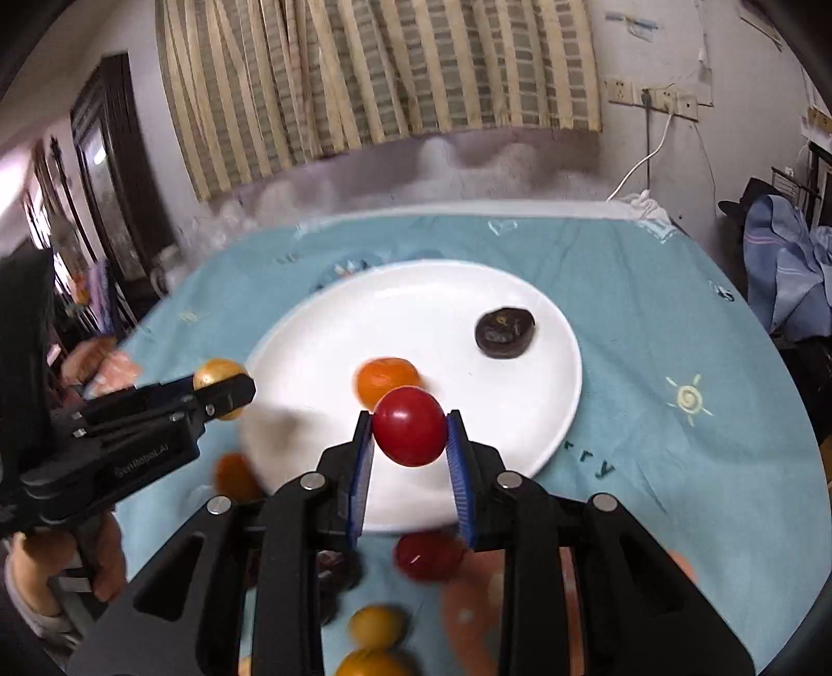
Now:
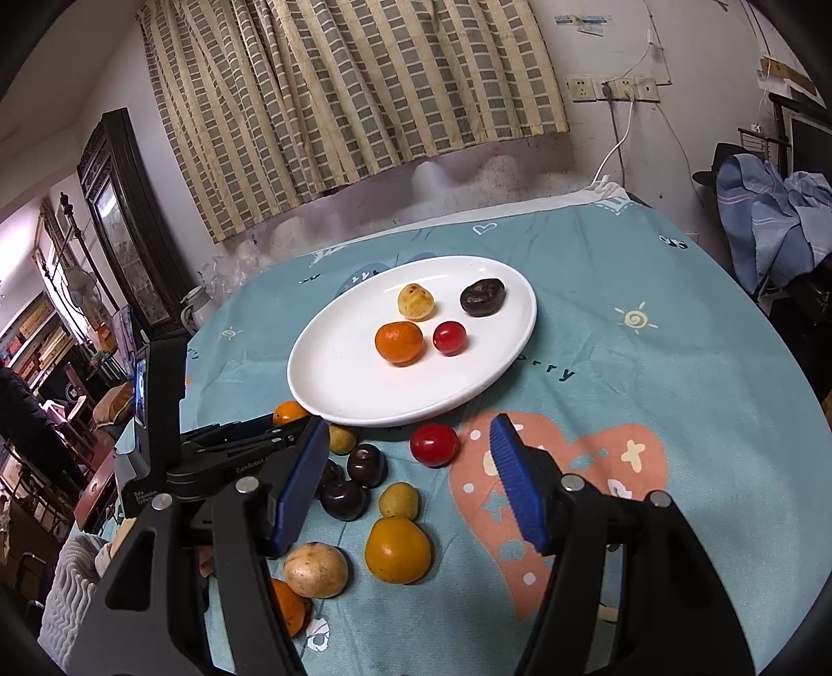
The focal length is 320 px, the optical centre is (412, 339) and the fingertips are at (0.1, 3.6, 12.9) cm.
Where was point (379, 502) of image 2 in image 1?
[350, 624]
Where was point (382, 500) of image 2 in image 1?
[354, 624]
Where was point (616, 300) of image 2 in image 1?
[666, 365]
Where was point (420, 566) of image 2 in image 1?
out of view
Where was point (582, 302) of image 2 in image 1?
[626, 360]
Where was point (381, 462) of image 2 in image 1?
[353, 569]
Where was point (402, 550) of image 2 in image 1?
out of view
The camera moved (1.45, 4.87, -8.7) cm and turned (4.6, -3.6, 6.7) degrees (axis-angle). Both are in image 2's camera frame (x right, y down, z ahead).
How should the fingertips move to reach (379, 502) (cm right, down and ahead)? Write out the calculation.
In image 1: (350, 624)
Lens distortion: too large to triangulate
Depth: about 18.6 cm
Right of the camera: about -2.1 cm
Down from the camera: about 10.5 cm
Offset = (right, down, depth) - fingertips = (-2.1, 10.5, 18.6) - (0.1, 3.6, 12.9) = (-2.2, 6.9, 5.7) cm
Is that point where the fingertips would close? no
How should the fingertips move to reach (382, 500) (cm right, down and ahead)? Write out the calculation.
In image 1: (354, 624)
Lens distortion: too large to triangulate
Depth: about 18.4 cm
Right of the camera: about -1.9 cm
Down from the camera: about 10.2 cm
Offset = (right, down, depth) - fingertips = (-1.9, 10.2, 18.4) - (0.1, 3.6, 12.9) = (-2.0, 6.6, 5.5) cm
Is that point where the fingertips would close? no
